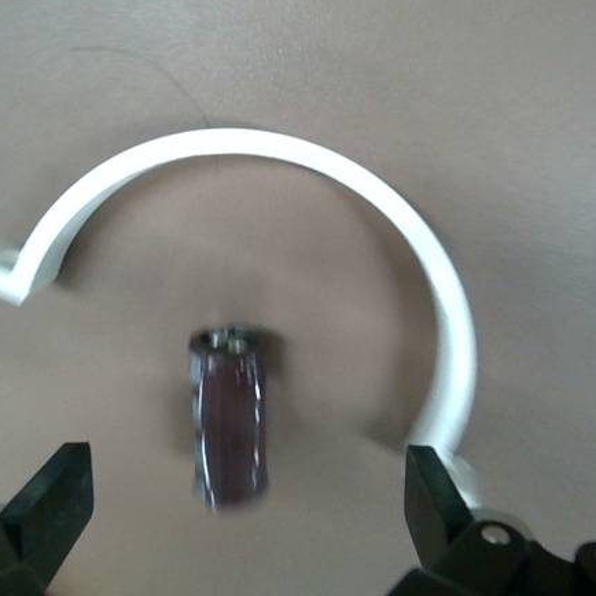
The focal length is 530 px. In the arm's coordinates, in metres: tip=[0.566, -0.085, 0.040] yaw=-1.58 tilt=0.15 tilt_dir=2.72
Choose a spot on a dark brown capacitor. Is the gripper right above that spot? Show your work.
Dark brown capacitor: pixel (227, 372)
Where the gripper would land: (257, 430)
Gap right in the picture ≈ -0.009 m
Gap up in the picture ≈ 0.023 m
Picture right, in the arm's axes = (cos(yaw), sin(yaw)) = (cos(-1.58), sin(-1.58)) = (-0.009, -1.000)
Picture up, in the arm's axes = (-sin(yaw), cos(yaw)) = (1.000, -0.009)
Move = gap right × picture right + gap up × picture up = -0.009 × (-0.009, -1.000) + 0.023 × (1.000, -0.009) = (0.023, 0.009) m
New position = tip + move = (0.566, -0.085) + (0.023, 0.009) = (0.589, -0.076) m
Length of the move = √(0.023² + 0.009²) = 0.025 m
Lined up (within 0.02 m)? 0.025 ≥ 0.02, so no
